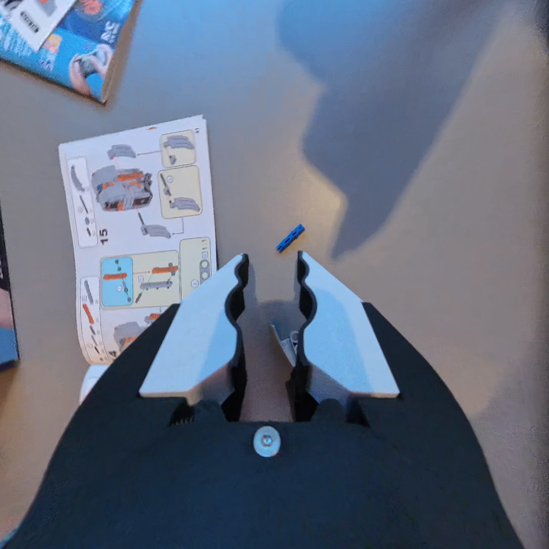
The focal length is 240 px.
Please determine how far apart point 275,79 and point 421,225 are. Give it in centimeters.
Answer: 14.1 centimetres
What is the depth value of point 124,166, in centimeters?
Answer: 18.4 centimetres
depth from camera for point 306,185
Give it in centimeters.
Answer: 16.7 centimetres
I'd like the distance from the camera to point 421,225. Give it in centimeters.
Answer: 15.8 centimetres
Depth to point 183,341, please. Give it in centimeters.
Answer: 7.8 centimetres
